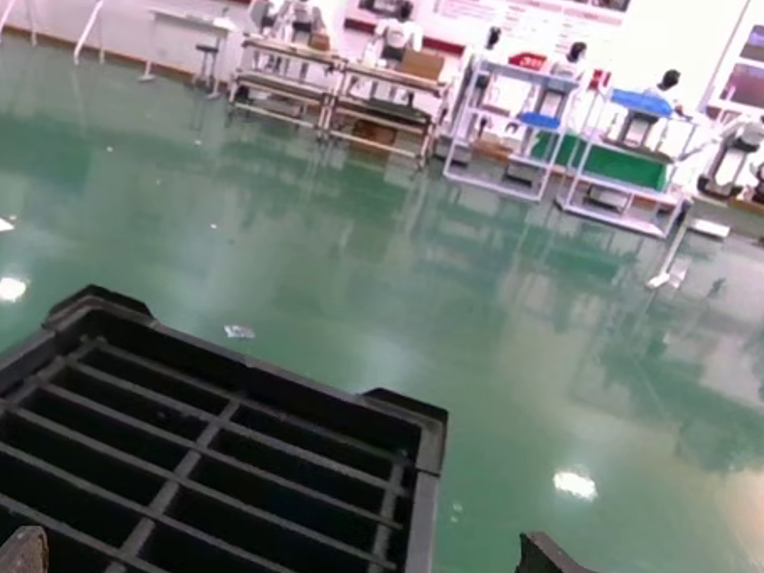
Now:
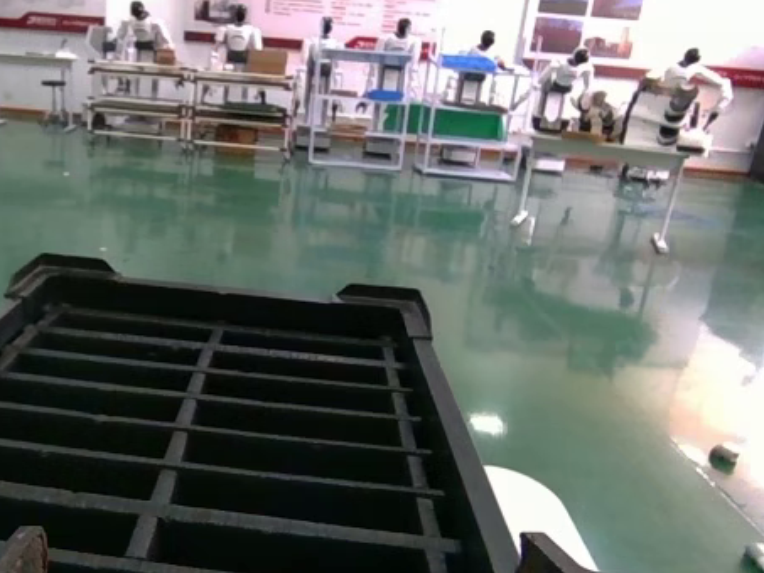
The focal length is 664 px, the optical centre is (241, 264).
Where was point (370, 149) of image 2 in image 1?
[511, 172]
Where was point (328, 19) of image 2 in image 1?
[496, 29]
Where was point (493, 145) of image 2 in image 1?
[649, 194]
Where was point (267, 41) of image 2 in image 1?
[427, 42]
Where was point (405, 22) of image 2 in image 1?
[580, 46]
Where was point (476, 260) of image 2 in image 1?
[599, 314]
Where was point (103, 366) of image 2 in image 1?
[109, 421]
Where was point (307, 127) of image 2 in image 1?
[450, 138]
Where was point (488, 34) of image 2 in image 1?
[672, 74]
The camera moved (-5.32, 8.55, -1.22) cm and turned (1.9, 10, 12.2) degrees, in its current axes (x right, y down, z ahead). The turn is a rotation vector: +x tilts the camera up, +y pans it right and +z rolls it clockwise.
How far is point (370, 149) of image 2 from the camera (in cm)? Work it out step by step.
Same point in image 1: (511, 172)
Lens distortion: small
Without the rotation = (511, 172) rotated by (-1.9, -10, -12.2) degrees = (362, 158)
Parallax in y = 158 - 149 = 9 px, too small to triangulate
Depth: about 619.4 cm
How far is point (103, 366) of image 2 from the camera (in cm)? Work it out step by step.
Same point in image 1: (109, 421)
Lens distortion: small
Without the rotation = (109, 421) rotated by (-1.9, -10, -12.2) degrees = (24, 491)
Parallax in y = 491 - 366 = 125 px
Pixels from centre = 491 - 264 = 227 px
Depth = (focal length * move down - pixels from centre * move ahead) / parallax = (664 * 8.55 - 227 * (-1.22)) / 125 = (5677.2 - (-276.94)) / 125 = 5954.14 / 125 = 47.6 cm
